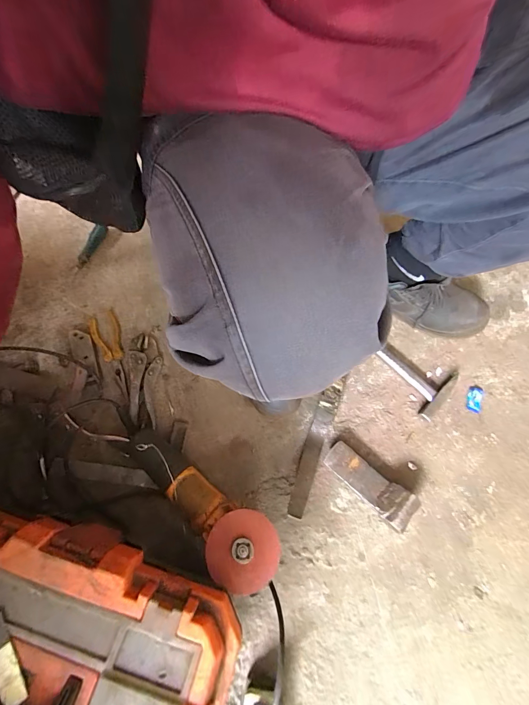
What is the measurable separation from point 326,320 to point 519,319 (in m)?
0.766

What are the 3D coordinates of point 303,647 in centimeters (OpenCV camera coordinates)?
(5.7, 42.4, 47.3)

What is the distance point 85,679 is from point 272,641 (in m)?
0.275

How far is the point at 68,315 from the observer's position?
686 mm

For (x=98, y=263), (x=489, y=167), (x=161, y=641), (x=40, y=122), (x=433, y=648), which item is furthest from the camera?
(x=98, y=263)

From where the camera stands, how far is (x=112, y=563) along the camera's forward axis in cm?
34.6

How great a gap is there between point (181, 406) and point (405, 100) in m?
0.535

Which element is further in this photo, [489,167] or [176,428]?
[176,428]

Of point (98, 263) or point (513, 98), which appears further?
point (98, 263)

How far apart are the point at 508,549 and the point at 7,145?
81.9cm

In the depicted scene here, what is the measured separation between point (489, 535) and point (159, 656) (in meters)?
0.518

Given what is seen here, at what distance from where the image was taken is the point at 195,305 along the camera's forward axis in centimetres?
18.6

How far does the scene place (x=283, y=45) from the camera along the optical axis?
0.215 meters

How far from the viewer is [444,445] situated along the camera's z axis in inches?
23.48

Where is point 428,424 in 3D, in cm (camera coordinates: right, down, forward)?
(30.6, 13.5, 61.3)

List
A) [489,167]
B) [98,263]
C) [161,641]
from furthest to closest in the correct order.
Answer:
1. [98,263]
2. [489,167]
3. [161,641]

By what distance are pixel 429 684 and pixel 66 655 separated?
481mm

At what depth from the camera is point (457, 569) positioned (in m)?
0.516

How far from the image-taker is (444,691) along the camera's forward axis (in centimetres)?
46.0

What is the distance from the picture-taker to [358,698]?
455mm

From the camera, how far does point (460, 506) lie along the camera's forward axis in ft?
1.815

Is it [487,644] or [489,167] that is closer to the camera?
[489,167]

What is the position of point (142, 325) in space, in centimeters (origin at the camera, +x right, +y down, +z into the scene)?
(-25.1, -5.5, 68.0)
